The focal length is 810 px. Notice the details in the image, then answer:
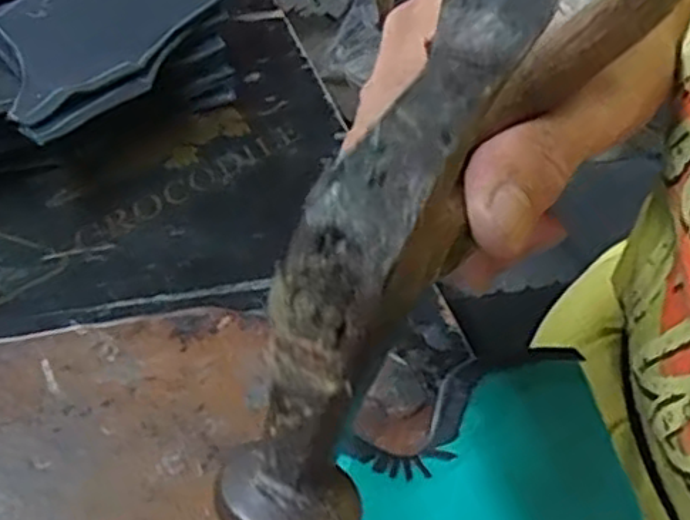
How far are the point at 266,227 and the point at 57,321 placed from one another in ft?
0.30

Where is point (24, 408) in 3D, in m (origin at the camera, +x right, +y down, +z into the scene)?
(-0.097, 0.045, 0.240)

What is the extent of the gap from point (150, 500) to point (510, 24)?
0.15 meters

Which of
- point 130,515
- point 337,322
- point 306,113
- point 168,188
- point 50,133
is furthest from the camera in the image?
point 306,113

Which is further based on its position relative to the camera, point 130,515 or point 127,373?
point 127,373

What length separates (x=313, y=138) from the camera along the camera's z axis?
38.3 cm

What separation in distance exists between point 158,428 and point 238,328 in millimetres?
45

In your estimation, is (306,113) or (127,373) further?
(306,113)

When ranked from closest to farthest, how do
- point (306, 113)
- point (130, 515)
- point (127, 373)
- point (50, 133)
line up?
1. point (130, 515)
2. point (127, 373)
3. point (50, 133)
4. point (306, 113)

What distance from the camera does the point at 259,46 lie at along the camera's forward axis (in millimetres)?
447

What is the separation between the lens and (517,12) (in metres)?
0.15

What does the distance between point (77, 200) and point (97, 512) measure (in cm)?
16.3

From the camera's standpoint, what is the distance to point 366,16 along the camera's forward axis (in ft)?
5.79

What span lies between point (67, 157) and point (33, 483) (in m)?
0.18

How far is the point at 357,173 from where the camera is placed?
0.461 feet

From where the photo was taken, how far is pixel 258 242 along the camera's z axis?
328 mm

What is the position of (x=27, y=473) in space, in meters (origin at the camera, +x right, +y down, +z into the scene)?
(-0.089, 0.060, 0.225)

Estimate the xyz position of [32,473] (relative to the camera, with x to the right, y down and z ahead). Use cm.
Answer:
(-8.8, 6.0, 22.5)

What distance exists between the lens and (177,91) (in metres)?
0.39

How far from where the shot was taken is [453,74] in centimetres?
15.1

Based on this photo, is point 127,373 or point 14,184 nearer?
point 127,373

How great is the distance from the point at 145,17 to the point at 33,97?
0.08 metres

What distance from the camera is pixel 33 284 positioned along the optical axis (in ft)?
1.00
